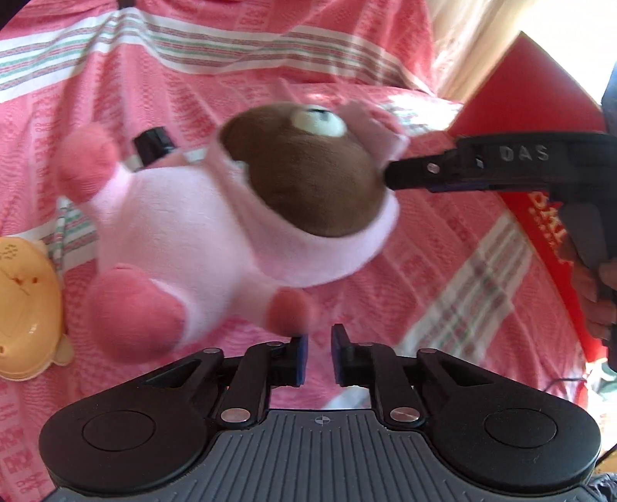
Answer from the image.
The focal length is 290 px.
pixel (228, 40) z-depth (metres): 0.309
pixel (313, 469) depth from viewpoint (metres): 0.043
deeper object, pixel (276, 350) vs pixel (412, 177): pixel (412, 177)
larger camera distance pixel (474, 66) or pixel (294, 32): pixel (474, 66)
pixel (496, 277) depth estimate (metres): 0.305
